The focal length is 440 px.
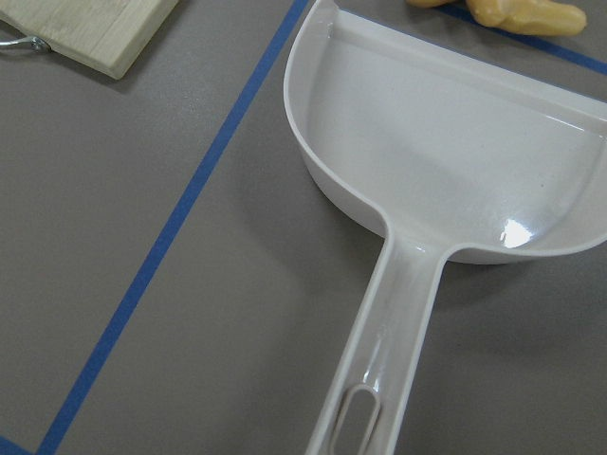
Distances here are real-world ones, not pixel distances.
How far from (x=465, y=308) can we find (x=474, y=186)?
8.2cm

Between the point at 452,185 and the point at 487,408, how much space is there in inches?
5.47

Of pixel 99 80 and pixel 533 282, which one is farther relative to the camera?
pixel 99 80

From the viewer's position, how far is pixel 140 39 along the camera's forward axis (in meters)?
0.319

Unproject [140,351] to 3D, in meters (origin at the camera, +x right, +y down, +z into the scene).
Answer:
(-0.098, 0.073, 0.266)

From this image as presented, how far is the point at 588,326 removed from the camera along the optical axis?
268mm

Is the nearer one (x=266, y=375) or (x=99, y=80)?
(x=266, y=375)

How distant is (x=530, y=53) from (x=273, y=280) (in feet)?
0.826

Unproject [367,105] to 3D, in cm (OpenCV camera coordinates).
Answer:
(4.5, -8.8, 31.2)

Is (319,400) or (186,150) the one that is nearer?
(319,400)

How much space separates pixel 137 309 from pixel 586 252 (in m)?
0.287

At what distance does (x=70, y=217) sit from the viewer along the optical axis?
0.291 m

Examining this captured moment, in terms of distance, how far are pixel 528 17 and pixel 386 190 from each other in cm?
16.4

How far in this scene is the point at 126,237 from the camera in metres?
0.287

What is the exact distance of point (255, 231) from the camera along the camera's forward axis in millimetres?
287

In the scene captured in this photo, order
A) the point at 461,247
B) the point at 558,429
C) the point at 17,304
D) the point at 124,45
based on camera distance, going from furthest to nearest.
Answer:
the point at 124,45
the point at 17,304
the point at 558,429
the point at 461,247

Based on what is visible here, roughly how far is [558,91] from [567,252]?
0.493ft

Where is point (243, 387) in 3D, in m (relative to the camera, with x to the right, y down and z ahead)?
(-0.036, 0.093, 0.260)

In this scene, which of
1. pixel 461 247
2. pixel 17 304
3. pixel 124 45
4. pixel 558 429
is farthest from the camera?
pixel 124 45

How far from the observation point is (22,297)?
27.6cm

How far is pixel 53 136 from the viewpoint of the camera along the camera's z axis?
12.14 inches

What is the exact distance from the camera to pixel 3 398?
258mm

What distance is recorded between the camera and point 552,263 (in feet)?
0.917
